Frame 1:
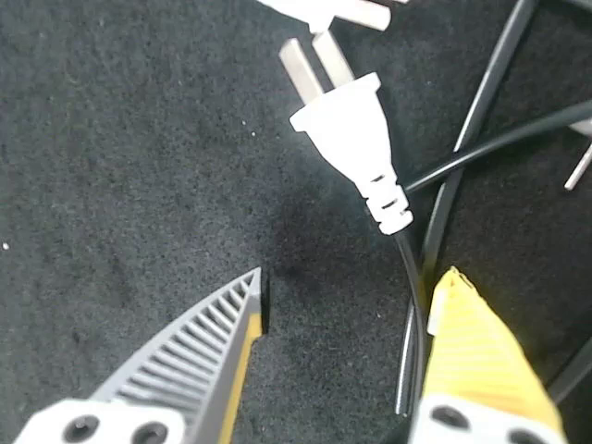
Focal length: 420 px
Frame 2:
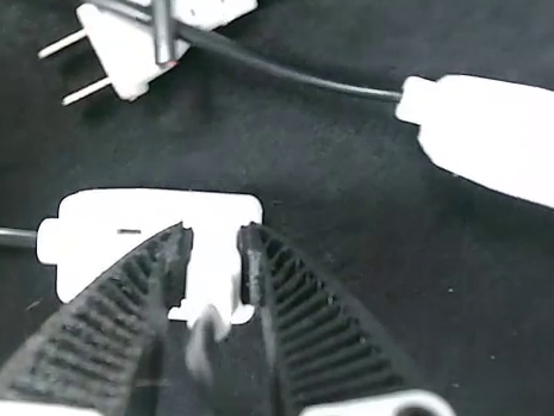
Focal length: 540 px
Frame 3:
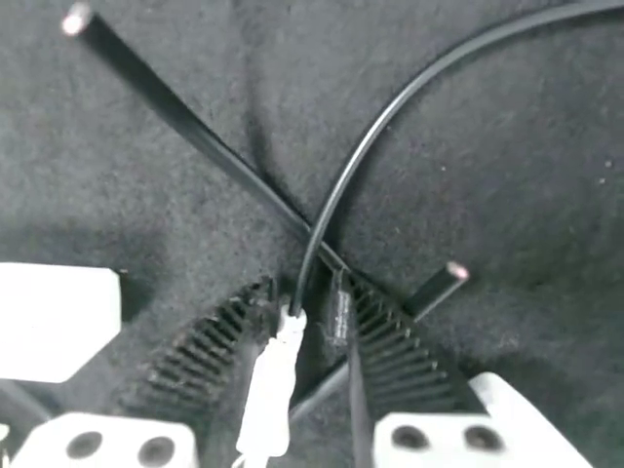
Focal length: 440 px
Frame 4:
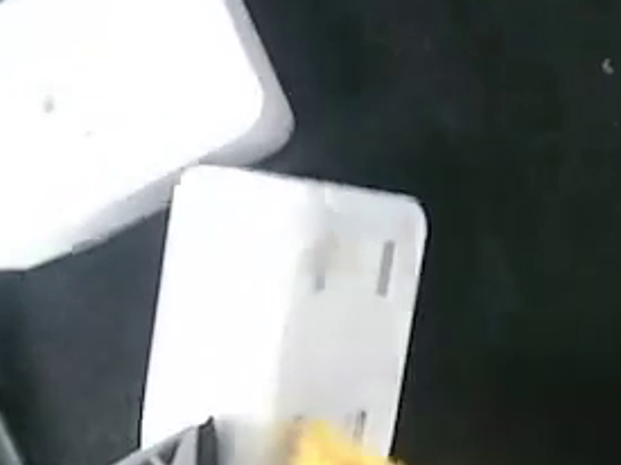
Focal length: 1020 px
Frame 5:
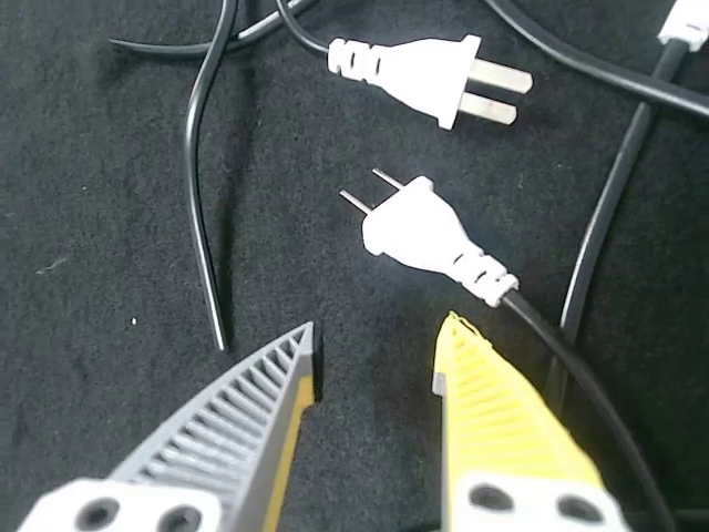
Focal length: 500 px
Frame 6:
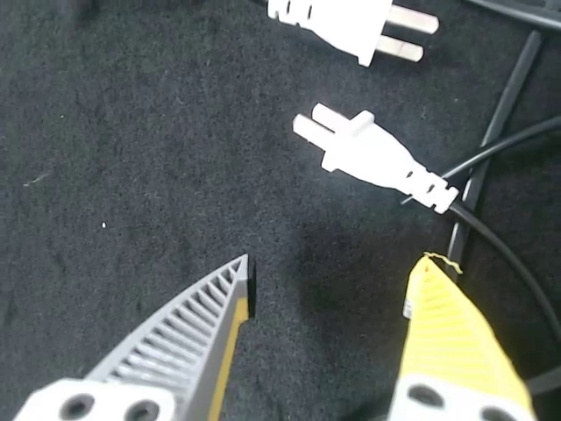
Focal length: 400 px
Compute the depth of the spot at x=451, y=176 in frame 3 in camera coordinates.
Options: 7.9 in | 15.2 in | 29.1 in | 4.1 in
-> 4.1 in
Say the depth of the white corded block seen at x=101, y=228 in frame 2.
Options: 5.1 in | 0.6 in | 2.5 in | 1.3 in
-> 5.1 in
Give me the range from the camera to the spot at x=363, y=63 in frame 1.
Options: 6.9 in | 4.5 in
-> 4.5 in
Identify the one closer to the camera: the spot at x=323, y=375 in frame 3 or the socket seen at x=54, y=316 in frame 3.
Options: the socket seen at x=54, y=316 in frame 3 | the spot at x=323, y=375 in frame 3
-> the socket seen at x=54, y=316 in frame 3
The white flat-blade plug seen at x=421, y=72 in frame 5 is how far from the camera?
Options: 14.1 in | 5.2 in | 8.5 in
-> 5.2 in
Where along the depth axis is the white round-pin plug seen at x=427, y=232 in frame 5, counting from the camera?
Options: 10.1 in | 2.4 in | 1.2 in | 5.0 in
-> 5.0 in
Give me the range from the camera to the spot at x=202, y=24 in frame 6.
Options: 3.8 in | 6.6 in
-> 6.6 in
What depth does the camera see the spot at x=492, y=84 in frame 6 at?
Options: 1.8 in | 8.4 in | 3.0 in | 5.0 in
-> 5.0 in
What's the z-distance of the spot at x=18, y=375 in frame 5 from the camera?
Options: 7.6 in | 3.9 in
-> 7.6 in
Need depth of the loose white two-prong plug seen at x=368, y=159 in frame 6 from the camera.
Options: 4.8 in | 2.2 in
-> 4.8 in
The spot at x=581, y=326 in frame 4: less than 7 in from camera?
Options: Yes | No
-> Yes
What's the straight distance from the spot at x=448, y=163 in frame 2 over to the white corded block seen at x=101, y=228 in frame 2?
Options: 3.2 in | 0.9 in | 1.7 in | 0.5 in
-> 3.2 in
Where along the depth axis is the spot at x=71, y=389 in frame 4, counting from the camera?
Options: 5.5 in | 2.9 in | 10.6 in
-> 5.5 in
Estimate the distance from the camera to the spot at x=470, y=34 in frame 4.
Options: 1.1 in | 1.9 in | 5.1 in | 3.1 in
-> 5.1 in
